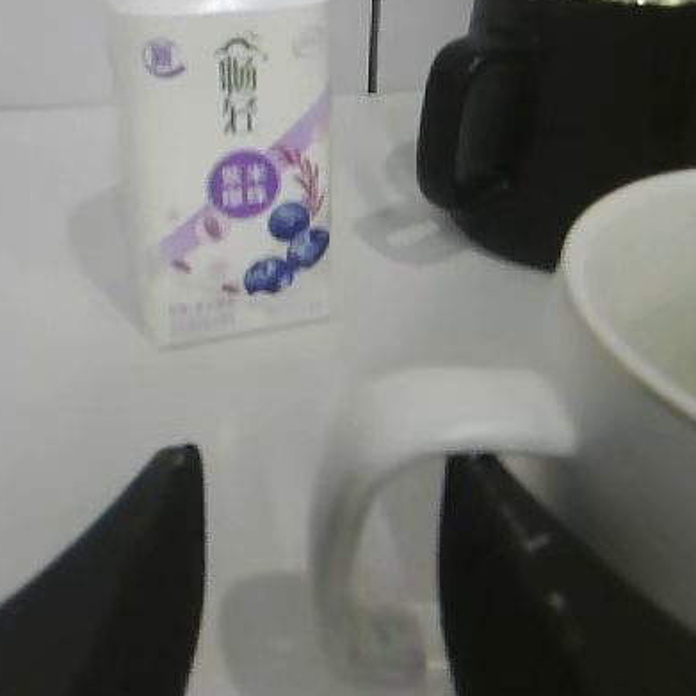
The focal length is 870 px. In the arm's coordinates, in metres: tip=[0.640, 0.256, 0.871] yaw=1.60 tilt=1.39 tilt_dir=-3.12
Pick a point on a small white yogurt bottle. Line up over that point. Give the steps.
Small white yogurt bottle: pixel (226, 143)
Spot straight below the gripper: below the image
Gap right in the image ~ -0.022 m
Gap up in the image ~ 0.119 m
Image right, in the arm's axes = (cos(yaw), sin(yaw)) = (cos(1.60), sin(1.60)) = (-0.029, 1.000)
Image up, in the arm's axes = (-sin(yaw), cos(yaw)) = (-1.000, -0.029)
Move = gap right * image right + gap up * image up = -0.022 * (-0.029, 1.000) + 0.119 * (-1.000, -0.029) = (-0.118, -0.025) m
Target = tip + move = (0.640, 0.256) + (-0.118, -0.025) = (0.522, 0.231) m
Distance to move = sqrt((-0.118)**2 + (-0.025)**2) = 0.121 m
Lined up to begin with (within 0.02 m)? 0.121 >= 0.02, so no
